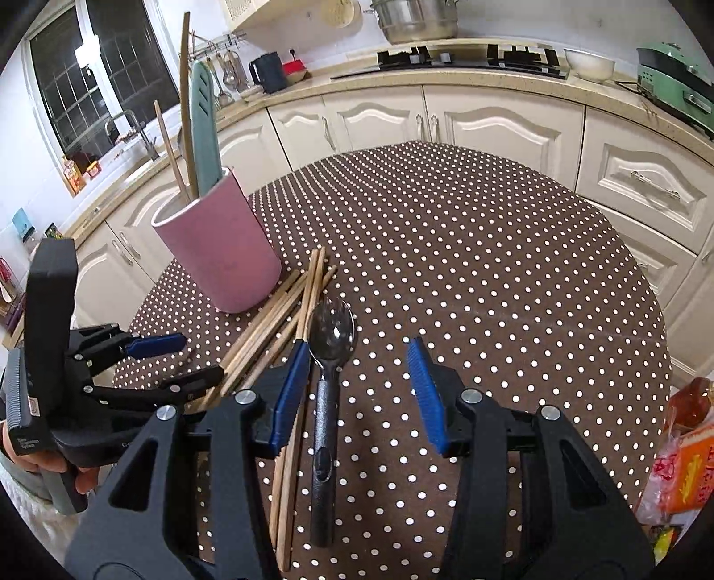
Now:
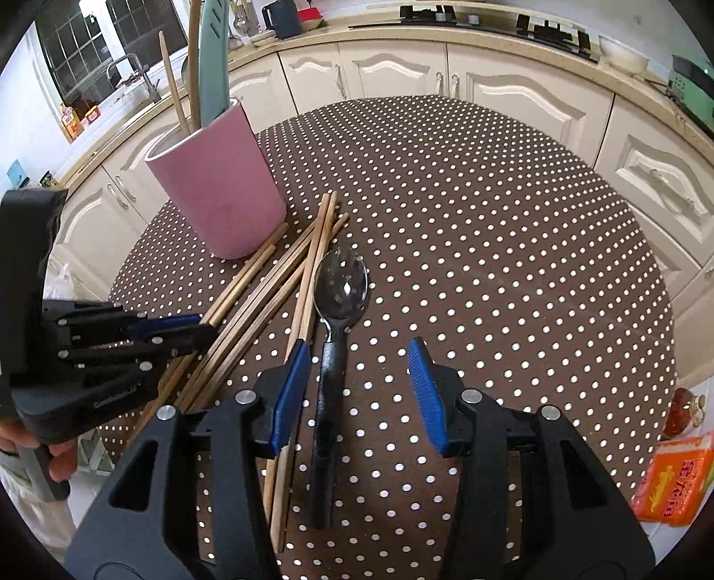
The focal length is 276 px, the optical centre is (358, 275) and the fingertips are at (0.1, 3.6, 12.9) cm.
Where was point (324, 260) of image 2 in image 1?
[315, 309]
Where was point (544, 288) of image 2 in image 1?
[519, 312]
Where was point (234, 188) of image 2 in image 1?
[232, 250]
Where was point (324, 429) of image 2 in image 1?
[322, 454]
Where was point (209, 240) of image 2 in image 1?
[213, 296]
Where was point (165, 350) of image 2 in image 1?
[182, 396]
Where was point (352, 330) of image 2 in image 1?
[343, 369]
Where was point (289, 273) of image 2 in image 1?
[285, 318]
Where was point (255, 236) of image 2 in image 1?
[255, 291]
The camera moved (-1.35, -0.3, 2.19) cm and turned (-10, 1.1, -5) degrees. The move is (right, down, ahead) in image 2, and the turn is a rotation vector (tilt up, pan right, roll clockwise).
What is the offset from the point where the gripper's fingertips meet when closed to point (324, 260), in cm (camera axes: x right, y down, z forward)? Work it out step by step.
Match in image 1: (315, 309)
Lens distortion: small
Without the rotation = (315, 309) rotated by (10, -1.1, 5) degrees = (309, 257)
Disparity in x = 309 - 324 = -15 px
Pixels from centre = 309 - 358 = -49 px
Depth = (focal length * move right - pixels from centre * move ahead) / disparity = (276 * (-1.35) - (-49) * 2.19) / (-15) = (-372.6 - (-107.31)) / (-15) = -265.29 / (-15) = 17.7 cm
Right of the camera = (x - centre x) * depth / focal length = (324 - 358) * 17.7 / 276 = -2.2 cm
Down from the camera = (y - centre y) * depth / focal length = (260 - 275) * 17.7 / 276 = -1.0 cm
Offset = (right, down, depth) - fingertips = (-2.2, -1.0, 17.7) - (0.1, 3.6, 12.9) = (-2.3, -4.6, 4.8) cm
Would closing now pinch that exact spot? no
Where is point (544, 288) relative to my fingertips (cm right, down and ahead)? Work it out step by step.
Match in image 1: (519, 312)
Lens distortion: too large to triangulate
Depth ≈ 15.0 cm
Right of the camera ≈ 12.1 cm
Down from the camera ≈ 0.9 cm
Offset = (right, down, depth) - fingertips = (12.1, 0.9, 15.0) - (0.1, 3.6, 12.9) = (12.0, -2.7, 2.1) cm
Would closing now pinch that exact spot? no
